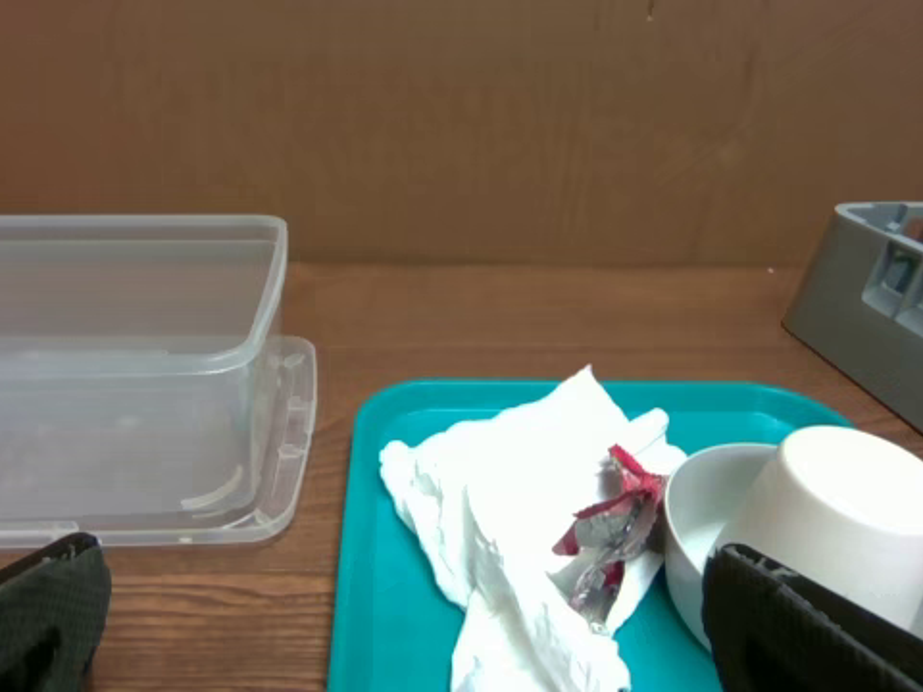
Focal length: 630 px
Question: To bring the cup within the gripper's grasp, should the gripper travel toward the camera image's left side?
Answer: no

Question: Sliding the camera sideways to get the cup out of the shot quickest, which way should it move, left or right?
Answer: left

